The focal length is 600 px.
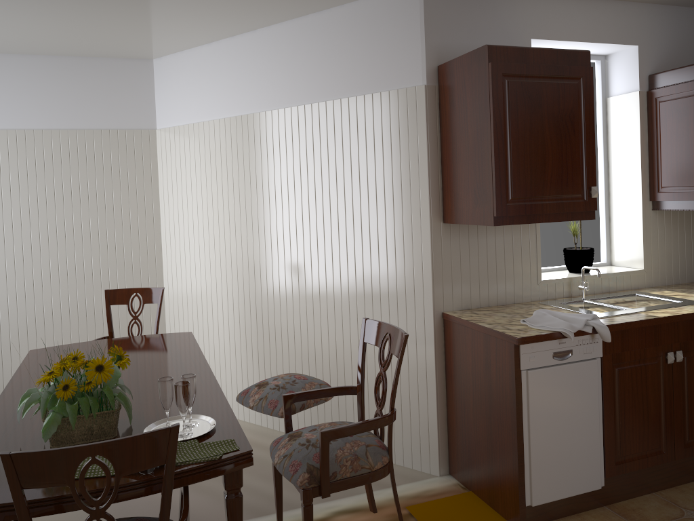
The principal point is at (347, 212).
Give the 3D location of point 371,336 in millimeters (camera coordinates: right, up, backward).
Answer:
(93, -465, -2256)

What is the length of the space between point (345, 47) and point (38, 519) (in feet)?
8.98

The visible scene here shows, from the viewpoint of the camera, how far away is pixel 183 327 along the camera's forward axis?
4.20 metres

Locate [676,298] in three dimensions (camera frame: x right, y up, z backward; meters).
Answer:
(1.68, -0.44, -3.06)

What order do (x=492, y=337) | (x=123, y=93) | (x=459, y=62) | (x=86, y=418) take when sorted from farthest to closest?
(x=123, y=93), (x=459, y=62), (x=492, y=337), (x=86, y=418)

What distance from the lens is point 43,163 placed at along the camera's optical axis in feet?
13.3

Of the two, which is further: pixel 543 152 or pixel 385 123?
pixel 385 123

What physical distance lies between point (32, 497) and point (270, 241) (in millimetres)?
2335

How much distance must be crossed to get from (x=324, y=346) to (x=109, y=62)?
2.49 meters

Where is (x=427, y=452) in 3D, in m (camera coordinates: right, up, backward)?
(0.41, -1.21, -3.03)

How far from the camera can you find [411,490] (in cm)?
287

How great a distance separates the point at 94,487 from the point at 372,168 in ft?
6.85

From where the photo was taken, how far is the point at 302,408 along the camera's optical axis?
255 cm

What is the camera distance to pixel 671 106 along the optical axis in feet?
10.8

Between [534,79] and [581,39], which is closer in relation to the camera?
[534,79]

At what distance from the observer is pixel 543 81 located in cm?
264

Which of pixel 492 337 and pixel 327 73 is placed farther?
pixel 327 73

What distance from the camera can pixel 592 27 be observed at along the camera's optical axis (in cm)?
330

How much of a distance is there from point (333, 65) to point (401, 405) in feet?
6.08

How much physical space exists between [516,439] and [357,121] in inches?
67.7

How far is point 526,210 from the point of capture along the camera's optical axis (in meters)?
2.61

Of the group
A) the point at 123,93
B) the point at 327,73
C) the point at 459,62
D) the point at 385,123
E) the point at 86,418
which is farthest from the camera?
the point at 123,93

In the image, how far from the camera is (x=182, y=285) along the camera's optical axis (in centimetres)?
418
